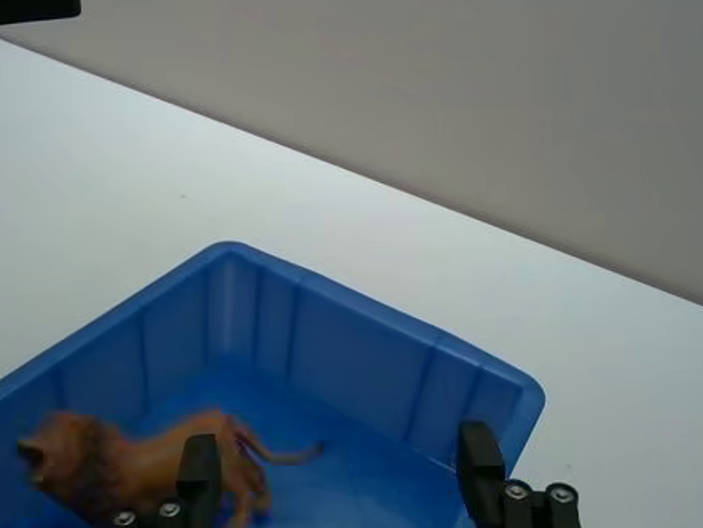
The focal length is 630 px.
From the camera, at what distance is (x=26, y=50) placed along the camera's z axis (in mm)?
703

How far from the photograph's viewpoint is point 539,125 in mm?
494

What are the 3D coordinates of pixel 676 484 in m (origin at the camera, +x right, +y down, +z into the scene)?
(0.172, 0.117, 0.335)

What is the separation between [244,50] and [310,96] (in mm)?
81

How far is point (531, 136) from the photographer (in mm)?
500

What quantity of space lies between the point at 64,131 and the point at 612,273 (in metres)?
0.487

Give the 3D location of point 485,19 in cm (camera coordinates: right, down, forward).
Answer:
(10.0, -18.2, 48.0)

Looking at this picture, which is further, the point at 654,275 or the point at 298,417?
the point at 654,275

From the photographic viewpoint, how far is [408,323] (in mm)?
293

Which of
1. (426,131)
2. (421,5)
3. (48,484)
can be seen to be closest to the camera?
(48,484)

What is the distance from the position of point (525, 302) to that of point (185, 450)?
33.3 cm

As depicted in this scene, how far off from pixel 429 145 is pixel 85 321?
31.6cm

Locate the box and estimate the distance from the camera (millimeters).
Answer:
(372, 323), 294 millimeters

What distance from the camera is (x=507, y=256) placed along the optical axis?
0.495 meters

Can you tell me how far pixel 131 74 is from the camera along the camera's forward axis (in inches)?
26.51

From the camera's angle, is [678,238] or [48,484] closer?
[48,484]

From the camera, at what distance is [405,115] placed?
54.4 centimetres

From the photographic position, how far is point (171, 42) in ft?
2.076
